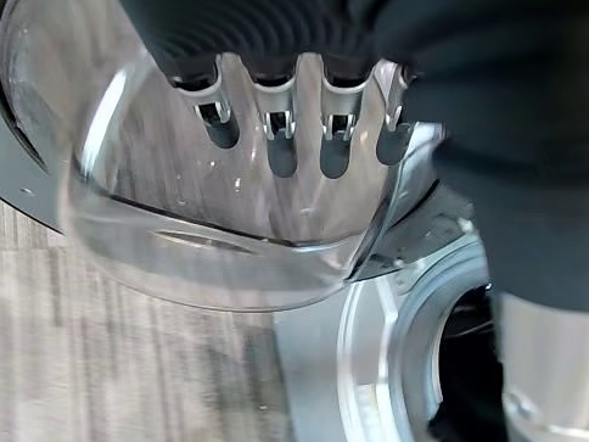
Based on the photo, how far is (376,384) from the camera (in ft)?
1.421

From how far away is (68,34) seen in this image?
0.201m

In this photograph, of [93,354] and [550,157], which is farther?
[93,354]

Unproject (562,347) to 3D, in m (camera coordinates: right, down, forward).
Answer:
(0.045, 0.021, 0.060)

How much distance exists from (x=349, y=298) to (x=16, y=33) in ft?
1.283

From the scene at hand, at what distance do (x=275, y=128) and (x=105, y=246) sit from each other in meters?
0.175

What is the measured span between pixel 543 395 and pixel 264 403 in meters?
0.592

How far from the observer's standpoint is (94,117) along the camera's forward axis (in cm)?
27.4

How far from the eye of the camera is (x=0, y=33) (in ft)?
0.659

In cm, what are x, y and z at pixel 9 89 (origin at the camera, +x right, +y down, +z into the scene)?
(-15.9, -7.3, 22.5)

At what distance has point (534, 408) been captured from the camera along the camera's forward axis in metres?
0.069

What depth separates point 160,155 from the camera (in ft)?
0.944

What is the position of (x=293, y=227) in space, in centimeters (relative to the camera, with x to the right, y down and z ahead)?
(0.0, 0.5, 27.4)

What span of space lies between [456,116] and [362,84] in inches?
2.77

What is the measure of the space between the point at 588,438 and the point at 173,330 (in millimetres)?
584

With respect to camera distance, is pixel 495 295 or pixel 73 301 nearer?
pixel 495 295

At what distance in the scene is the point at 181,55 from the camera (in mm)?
87

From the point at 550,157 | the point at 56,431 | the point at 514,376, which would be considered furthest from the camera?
the point at 56,431

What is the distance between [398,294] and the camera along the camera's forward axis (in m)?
0.417

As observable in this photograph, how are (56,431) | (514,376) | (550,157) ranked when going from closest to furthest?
(550,157), (514,376), (56,431)

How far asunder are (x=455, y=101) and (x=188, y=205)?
0.734ft

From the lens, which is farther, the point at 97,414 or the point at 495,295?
the point at 97,414

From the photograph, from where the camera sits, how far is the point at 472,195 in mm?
61
